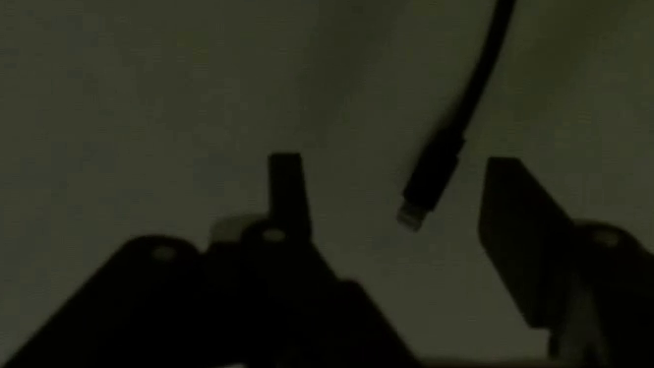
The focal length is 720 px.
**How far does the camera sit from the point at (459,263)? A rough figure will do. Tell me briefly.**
Seen from the camera, the point at (459,263) lies at a depth of 21 cm.

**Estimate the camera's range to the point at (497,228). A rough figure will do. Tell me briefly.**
In camera coordinates, the point at (497,228) has a depth of 17 cm.

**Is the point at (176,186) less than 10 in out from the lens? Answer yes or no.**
yes

